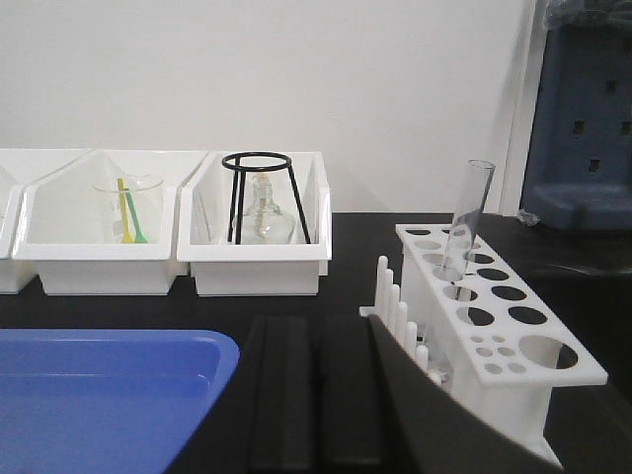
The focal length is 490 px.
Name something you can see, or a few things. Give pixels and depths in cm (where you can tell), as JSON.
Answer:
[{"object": "yellow-green stick", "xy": [122, 206], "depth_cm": 54.6}, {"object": "clear glass flask", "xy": [262, 219]}, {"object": "black wire tripod stand", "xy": [239, 205]}]

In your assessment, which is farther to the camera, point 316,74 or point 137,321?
point 316,74

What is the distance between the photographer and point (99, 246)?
0.486 metres

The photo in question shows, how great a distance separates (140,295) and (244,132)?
1.014ft

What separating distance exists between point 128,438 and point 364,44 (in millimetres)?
566

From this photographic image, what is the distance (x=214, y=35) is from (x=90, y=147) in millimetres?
252

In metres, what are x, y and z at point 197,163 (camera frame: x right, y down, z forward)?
(-0.166, -0.082, 0.676)

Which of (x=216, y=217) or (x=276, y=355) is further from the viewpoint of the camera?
(x=216, y=217)

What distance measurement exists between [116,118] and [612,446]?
0.698m

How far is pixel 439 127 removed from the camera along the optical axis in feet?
2.403

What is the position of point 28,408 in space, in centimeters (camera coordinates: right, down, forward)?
(-21.3, 13.6, 36.4)

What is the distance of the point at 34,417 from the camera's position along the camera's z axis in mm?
355

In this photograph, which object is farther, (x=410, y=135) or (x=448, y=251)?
(x=410, y=135)

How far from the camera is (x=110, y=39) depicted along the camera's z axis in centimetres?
68.5

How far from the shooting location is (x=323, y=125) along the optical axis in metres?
0.730

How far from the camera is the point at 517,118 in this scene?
2.373ft

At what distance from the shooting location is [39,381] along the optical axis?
0.390 metres

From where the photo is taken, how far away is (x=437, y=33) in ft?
2.255
